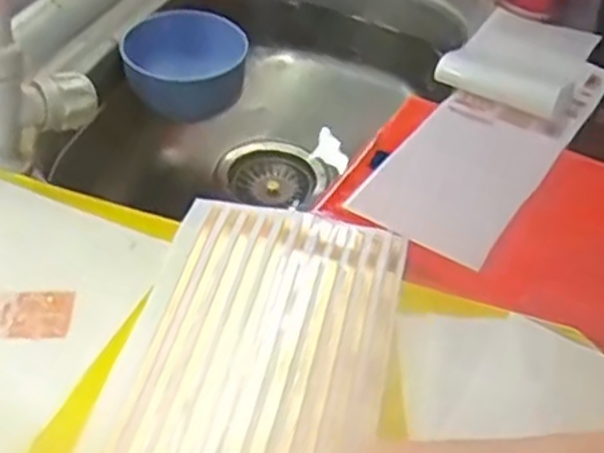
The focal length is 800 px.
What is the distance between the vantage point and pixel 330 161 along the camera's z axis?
74.6cm

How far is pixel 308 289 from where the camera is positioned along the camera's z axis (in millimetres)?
474

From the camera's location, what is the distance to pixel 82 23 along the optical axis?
0.683 m

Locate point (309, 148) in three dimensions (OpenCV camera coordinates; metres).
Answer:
(0.007, -0.074, 0.765)

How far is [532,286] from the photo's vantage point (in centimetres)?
49.2

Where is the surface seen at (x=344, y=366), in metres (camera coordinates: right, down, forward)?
(0.024, 0.078, 0.449)

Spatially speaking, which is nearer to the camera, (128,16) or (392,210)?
(392,210)

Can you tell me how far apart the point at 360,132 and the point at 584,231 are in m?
0.260

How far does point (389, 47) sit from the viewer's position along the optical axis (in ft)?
2.777

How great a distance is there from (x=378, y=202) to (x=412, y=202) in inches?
1.07

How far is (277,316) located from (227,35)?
35.6cm

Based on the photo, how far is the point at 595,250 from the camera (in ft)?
1.701

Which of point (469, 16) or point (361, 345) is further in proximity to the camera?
point (469, 16)

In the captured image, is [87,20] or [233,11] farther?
[233,11]

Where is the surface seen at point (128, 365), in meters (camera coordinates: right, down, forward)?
(-0.094, 0.075, 0.440)

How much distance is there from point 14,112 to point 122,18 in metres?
0.221

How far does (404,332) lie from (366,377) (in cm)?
3.6

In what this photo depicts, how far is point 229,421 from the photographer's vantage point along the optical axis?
16.31 inches

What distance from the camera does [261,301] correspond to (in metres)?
0.472

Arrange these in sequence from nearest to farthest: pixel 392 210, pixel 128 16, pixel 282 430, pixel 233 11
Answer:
pixel 282 430 < pixel 392 210 < pixel 128 16 < pixel 233 11

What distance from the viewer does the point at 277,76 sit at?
2.634 feet

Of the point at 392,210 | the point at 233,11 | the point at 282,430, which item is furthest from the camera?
the point at 233,11

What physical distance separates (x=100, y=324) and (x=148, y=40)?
382 millimetres
